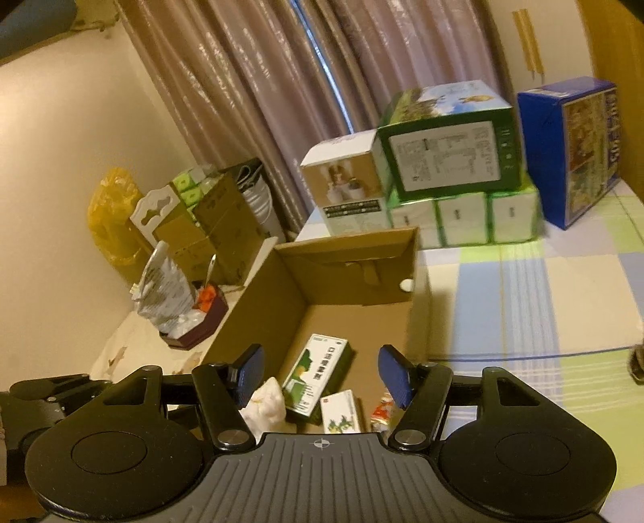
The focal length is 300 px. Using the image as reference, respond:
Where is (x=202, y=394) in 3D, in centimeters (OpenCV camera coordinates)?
(-3.3, 3.2, 7.4)

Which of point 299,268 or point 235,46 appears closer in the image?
point 299,268

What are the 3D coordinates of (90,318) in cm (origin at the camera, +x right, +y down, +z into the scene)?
(-120.9, 20.7, 123.0)

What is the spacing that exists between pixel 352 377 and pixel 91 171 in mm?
1674

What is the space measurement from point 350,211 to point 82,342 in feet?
4.914

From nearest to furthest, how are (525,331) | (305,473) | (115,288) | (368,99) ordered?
(305,473), (525,331), (368,99), (115,288)

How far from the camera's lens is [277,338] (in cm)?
43.5

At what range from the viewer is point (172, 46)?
3.985 ft

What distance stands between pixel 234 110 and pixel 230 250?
0.828 meters

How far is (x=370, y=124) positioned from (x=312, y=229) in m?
0.924

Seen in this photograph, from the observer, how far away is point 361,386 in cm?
36.5

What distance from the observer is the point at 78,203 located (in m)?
1.150

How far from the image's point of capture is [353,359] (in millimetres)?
402

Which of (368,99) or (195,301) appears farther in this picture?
(368,99)

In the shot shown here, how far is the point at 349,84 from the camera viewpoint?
1197 mm

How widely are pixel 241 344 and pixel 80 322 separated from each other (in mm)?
1398

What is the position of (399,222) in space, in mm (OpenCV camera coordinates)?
(130, -94, 487)

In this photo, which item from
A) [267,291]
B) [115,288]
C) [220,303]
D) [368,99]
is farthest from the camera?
[115,288]

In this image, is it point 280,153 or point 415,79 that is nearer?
point 415,79

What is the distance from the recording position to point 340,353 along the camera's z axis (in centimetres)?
37.8

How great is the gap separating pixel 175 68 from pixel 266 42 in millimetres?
644

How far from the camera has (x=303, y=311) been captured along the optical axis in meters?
0.503

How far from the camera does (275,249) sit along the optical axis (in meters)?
0.442
